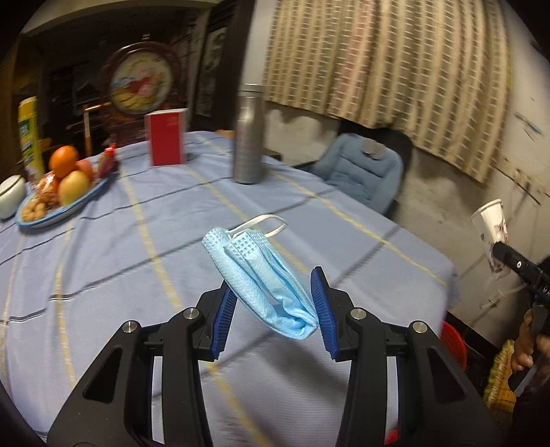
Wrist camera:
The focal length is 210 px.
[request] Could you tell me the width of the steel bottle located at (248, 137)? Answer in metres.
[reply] 0.062 m
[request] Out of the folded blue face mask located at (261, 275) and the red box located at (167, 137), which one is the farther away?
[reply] The red box
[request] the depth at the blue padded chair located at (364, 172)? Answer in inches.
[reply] 38.9 in
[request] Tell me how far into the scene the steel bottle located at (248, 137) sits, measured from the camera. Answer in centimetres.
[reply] 39.9 cm
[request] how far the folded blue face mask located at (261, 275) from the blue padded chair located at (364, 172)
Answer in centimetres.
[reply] 104.6 cm
